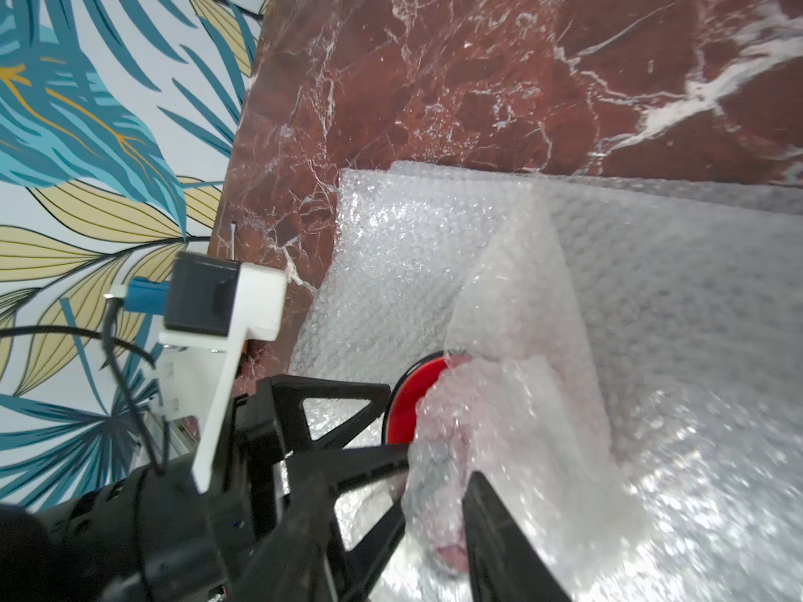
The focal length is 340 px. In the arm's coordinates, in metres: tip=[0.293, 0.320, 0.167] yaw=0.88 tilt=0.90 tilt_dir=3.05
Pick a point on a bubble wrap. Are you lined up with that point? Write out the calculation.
Bubble wrap: at (731, 302)
Going straight down, the gripper lands at: (533, 433)
Error right in the image ≈ 0.101 m
Error up in the image ≈ 0.066 m
Image right, in the arm's axes = (cos(yaw), sin(yaw)) = (cos(0.88), sin(0.88)) = (0.637, 0.771)
Image up, in the arm's axes = (-sin(yaw), cos(yaw)) = (-0.771, 0.637)
Move = error right × image right + error up × image up = 0.101 × (0.637, 0.771) + 0.066 × (-0.771, 0.637) = (0.013, 0.120) m
Target = tip + move = (0.293, 0.320) + (0.013, 0.120) = (0.306, 0.440) m
Distance to move = √(0.013² + 0.120²) = 0.121 m
Lined up (within 0.02 m)? 0.121 ≥ 0.02, so no
